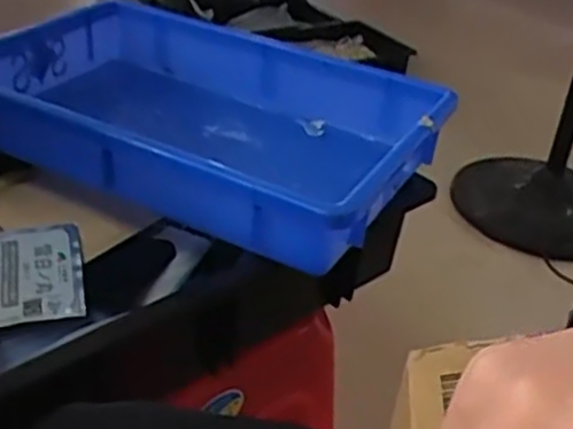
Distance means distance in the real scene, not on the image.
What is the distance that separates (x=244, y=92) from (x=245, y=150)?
0.060m

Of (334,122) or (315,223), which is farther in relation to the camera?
(334,122)

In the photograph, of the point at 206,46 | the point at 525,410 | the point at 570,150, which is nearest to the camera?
the point at 525,410

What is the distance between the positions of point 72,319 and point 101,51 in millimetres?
297

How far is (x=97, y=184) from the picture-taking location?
540mm

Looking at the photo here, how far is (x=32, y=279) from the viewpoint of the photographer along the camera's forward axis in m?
0.539

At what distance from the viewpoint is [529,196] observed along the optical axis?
170.5cm

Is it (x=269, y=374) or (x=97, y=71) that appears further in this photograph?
(x=97, y=71)

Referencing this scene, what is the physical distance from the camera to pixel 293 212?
0.471 metres

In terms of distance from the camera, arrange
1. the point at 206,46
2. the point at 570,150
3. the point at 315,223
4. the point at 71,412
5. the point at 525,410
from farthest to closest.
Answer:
1. the point at 570,150
2. the point at 206,46
3. the point at 315,223
4. the point at 71,412
5. the point at 525,410

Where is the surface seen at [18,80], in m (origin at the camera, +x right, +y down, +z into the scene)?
(-0.231, -0.116, 0.650)

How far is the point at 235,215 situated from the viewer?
49.9cm

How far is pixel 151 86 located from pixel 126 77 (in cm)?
2.6

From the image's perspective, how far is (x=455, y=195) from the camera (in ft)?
5.649

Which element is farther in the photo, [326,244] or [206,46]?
[206,46]

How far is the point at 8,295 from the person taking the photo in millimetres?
524

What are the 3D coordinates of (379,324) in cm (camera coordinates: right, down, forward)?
(18.8, 22.2, 154.7)

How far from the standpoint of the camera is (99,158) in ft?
1.690

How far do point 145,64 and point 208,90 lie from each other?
0.228 feet

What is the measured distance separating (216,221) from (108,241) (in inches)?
4.67

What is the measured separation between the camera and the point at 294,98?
27.32 inches

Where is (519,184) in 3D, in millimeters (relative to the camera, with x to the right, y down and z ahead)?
(518, -67, 1722)

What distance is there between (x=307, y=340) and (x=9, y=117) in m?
0.291
